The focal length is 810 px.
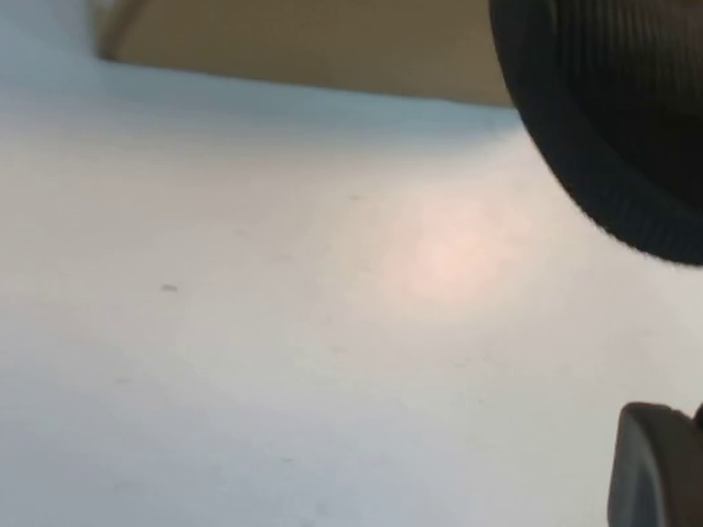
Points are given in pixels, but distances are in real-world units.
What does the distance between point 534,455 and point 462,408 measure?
54 mm

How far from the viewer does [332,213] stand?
1.387ft

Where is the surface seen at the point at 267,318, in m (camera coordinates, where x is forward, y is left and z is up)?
(0.382, 0.039, -0.026)

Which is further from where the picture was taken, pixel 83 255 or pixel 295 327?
pixel 295 327

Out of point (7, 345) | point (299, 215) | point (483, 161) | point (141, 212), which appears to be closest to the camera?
point (7, 345)

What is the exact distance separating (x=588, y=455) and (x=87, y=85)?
0.332 metres

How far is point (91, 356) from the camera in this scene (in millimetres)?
333

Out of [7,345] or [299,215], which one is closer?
[7,345]

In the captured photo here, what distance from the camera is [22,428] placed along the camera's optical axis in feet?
1.016

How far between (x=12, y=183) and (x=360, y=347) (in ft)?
0.568

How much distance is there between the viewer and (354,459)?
0.382 meters

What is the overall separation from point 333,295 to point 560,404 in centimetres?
15.8

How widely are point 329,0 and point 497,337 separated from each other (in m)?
0.206

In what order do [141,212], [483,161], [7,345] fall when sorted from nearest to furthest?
[7,345]
[141,212]
[483,161]

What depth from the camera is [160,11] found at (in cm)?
34.3

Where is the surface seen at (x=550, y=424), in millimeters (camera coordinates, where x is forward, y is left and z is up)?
(458, -114, -92)

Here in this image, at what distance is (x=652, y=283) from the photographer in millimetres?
552

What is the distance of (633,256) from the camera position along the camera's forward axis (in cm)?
55.1

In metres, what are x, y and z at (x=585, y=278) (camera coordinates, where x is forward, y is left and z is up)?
(0.516, -0.149, -0.009)

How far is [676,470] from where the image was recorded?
3.28 inches

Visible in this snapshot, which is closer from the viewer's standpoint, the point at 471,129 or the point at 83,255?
the point at 83,255

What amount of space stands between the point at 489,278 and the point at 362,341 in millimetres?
102

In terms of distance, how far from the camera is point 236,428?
0.355 meters
